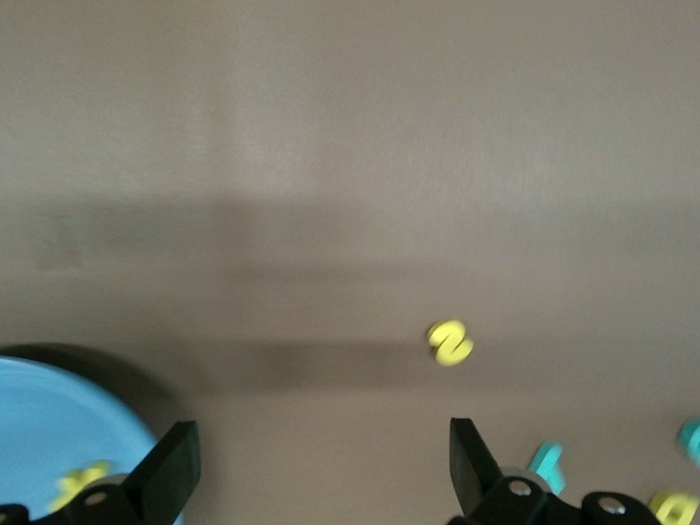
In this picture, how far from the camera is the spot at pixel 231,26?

The spot at pixel 231,26 sits about 22.0 centimeters away.

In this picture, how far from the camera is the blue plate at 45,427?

The blue plate at 45,427 sits about 24.7 centimeters away.

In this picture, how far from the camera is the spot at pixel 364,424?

The spot at pixel 364,424 sits about 26.3 centimeters away.

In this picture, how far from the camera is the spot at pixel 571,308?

The spot at pixel 571,308 sits about 25.8 centimeters away.

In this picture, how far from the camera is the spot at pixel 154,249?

The spot at pixel 154,249 sits about 23.8 centimeters away.

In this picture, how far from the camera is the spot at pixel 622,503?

The spot at pixel 622,503 sits about 9.4 centimeters away.

